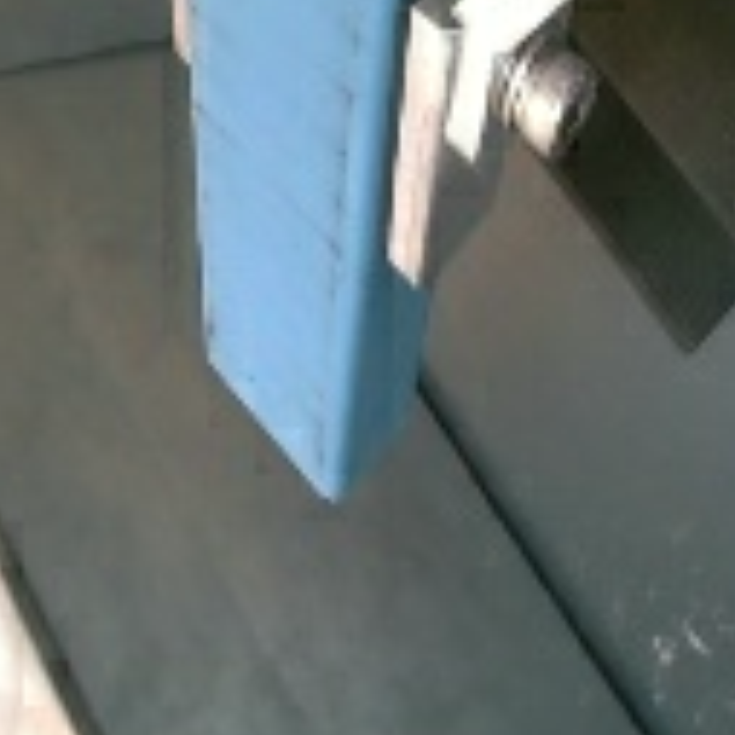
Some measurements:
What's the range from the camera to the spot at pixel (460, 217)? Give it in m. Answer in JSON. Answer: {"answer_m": 0.131}
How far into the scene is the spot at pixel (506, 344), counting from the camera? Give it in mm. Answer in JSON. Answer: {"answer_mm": 442}
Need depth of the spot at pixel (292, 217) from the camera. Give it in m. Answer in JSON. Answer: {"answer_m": 0.143}
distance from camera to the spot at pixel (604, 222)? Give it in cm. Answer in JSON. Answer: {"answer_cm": 36.9}
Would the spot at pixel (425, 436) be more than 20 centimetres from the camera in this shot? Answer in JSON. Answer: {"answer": true}
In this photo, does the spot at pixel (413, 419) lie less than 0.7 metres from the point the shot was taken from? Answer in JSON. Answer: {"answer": true}
